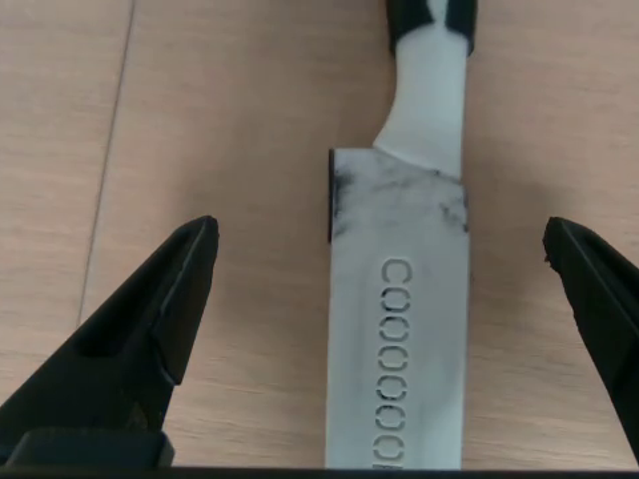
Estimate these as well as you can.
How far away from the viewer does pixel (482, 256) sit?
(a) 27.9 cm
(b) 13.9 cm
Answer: (b) 13.9 cm
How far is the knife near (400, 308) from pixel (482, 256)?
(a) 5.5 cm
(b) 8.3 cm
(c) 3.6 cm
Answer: (c) 3.6 cm
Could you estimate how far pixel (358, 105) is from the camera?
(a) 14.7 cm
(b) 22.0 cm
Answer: (a) 14.7 cm
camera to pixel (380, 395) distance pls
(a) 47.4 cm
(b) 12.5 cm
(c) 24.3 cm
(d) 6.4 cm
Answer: (b) 12.5 cm
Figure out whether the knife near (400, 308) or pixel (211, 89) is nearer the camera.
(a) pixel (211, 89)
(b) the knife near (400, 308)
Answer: (b) the knife near (400, 308)
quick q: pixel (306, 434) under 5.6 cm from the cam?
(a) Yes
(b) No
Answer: (b) No
